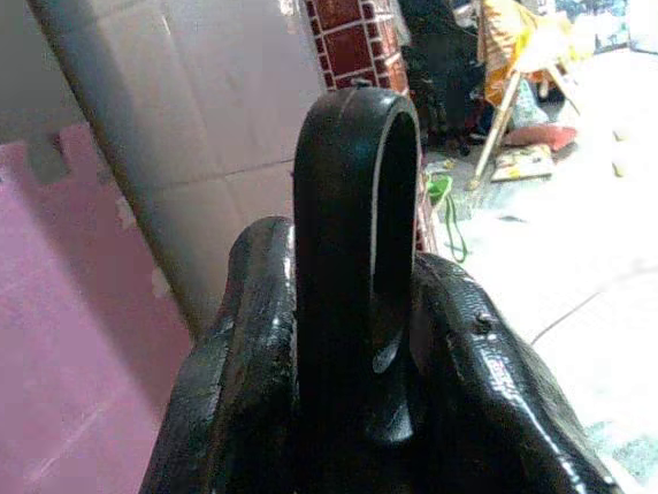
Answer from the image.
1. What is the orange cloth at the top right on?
The orange cloth is draped over a stand with slanted wooden legs.
2. Looking at this photo, what's the depth of the surface at (x=344, y=354) in mm?
65 millimeters
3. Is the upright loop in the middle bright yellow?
No, the upright loop in the middle is black.
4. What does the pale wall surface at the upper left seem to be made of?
Glossy tiles
5. Measure the straight-line distance from the black loop handle located at (x=352, y=191) to the surface at (x=316, y=484). Use mm.
42 millimeters
6. Range to the surface at (x=123, y=32) in mm?
599 millimeters
7. what is distance of the black loop handle located at (x=352, y=191) to the camera
Use mm.
62 millimeters
